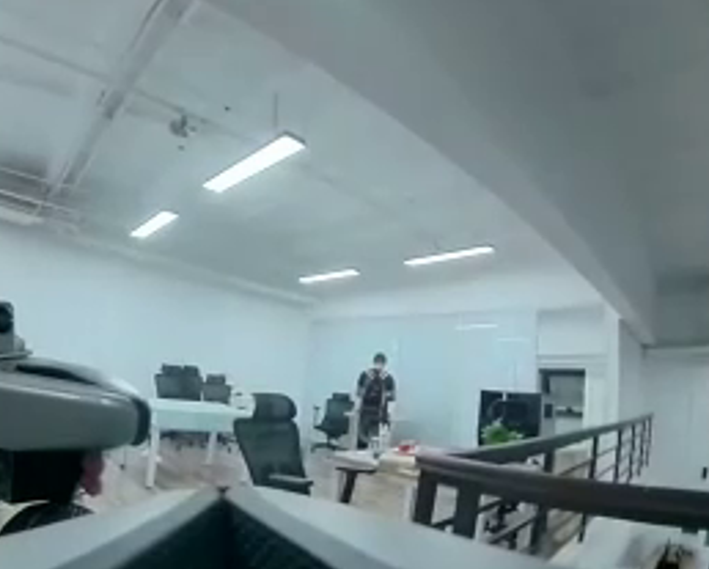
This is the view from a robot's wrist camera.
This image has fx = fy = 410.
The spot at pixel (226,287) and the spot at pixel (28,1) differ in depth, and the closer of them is the spot at pixel (28,1).
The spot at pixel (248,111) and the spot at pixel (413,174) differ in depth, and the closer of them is the spot at pixel (248,111).
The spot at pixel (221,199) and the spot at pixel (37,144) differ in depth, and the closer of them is the spot at pixel (37,144).
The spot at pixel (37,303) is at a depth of 3.84 m.
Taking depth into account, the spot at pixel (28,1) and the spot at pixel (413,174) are 3.72 m apart.
